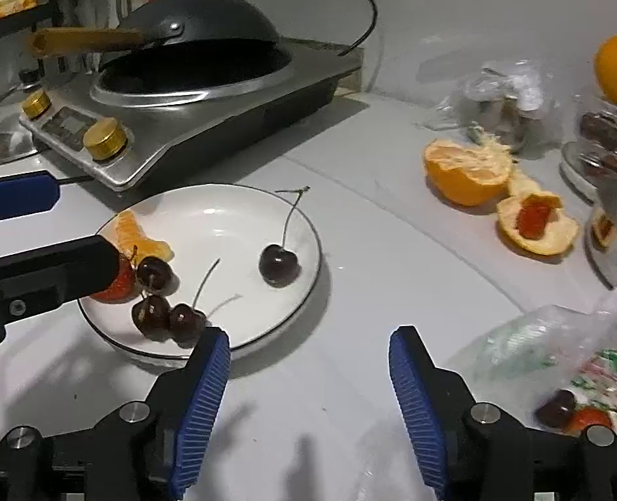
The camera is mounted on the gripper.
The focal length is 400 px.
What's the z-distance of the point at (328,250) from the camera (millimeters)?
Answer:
342 mm.
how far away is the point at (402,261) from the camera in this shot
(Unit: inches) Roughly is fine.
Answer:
13 in.
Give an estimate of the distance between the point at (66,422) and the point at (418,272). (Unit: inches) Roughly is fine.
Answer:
11 in.
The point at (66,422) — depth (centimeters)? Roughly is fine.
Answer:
21 cm.
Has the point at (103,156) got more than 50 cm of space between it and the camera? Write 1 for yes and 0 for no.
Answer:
0
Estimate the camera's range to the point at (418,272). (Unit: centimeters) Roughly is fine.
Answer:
32 cm.
